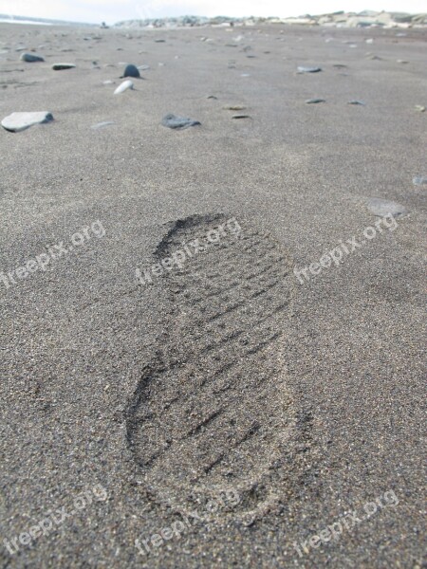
In terms of distance to the camera, between the spot at [239, 396] and the flat gray rock at [385, 208] the larger belongs to the flat gray rock at [385, 208].
From the spot at [82, 327] to the flat gray rock at [385, 208] it is 32 centimeters.
The Euclidean distance from the spot at [138, 192] to the spot at [345, 267] measures 21 centimeters.
The spot at [138, 192] appears at a camera distance of 71 centimeters.
From the lens, the spot at [82, 327] is about 55 centimeters away.
